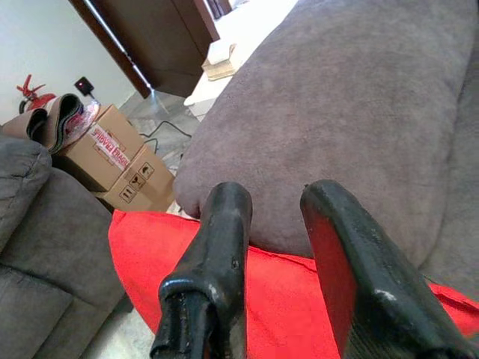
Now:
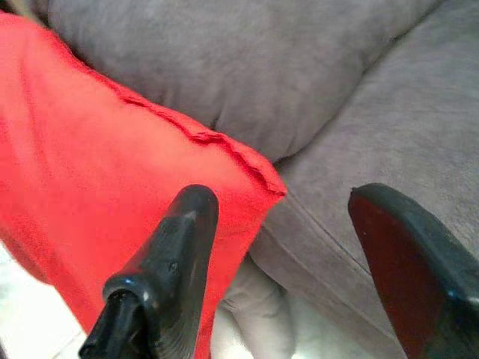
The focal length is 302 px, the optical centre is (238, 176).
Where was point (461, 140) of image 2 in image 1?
out of view
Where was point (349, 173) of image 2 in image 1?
out of view
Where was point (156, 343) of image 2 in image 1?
on the gripper
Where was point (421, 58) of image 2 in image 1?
out of view
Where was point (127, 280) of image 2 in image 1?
on the gripper
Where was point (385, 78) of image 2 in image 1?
out of view
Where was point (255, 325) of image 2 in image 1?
out of view
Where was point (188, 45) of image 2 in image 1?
hidden
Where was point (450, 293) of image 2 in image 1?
on the gripper
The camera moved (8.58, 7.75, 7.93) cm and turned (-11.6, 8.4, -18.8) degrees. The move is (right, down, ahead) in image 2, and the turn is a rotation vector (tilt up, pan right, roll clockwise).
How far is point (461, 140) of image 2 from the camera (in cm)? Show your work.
In image 1: out of view, so can't triangulate
Estimated depth ≈ 21.0 cm
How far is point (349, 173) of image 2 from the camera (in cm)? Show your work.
In image 1: out of view, so can't triangulate
Estimated depth ≈ 22.2 cm
